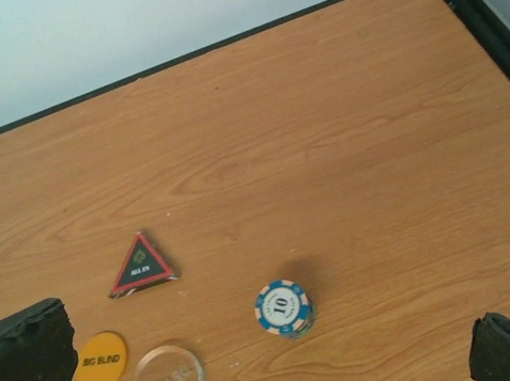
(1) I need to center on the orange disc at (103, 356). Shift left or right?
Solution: Easy: left.
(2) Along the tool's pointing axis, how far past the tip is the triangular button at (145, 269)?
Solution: Roughly 23.4 cm.
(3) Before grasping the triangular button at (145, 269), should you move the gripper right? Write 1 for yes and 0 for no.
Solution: 0
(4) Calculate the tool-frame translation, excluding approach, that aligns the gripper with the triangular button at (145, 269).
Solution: Move the gripper 12.0 cm left and 17.9 cm down.
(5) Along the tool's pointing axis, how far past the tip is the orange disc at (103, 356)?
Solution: The orange disc at (103, 356) is 17.8 cm ahead.
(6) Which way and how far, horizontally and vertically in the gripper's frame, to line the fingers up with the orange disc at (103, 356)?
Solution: To center the orange disc at (103, 356) on the tool axis, the gripper moves 15.0 cm left and 23.1 cm down.
